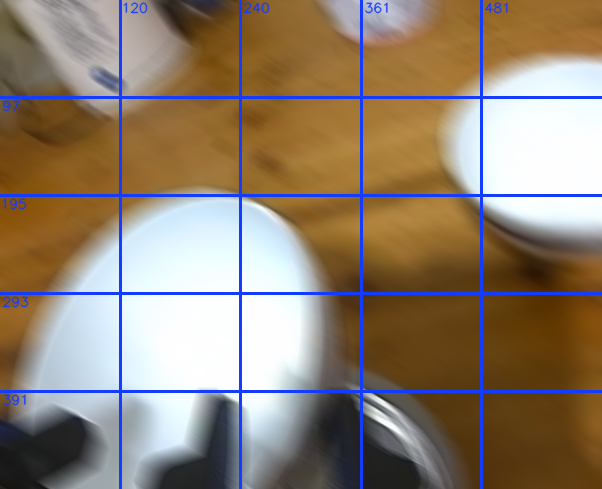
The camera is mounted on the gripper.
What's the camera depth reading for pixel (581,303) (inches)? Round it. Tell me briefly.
About 9 in.
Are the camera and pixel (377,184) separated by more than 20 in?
Nope.
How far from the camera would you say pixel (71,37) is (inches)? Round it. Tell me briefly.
Looks like 19 in.
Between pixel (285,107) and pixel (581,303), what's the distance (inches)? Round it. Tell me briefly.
They're about 11 in apart.
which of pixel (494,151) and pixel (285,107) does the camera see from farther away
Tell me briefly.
Pixel (285,107) is more distant.
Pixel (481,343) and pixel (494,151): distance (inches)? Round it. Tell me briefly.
Estimated: 3 in.
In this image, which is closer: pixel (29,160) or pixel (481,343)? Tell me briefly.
Pixel (481,343) is nearer.
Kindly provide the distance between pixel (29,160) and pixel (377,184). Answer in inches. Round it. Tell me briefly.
Around 17 in, point to point.
